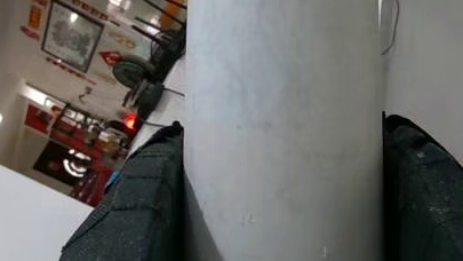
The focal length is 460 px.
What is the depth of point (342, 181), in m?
0.074
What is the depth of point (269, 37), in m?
0.075
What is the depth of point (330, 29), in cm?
7.5
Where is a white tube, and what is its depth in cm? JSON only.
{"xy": [284, 126], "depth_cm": 7.3}
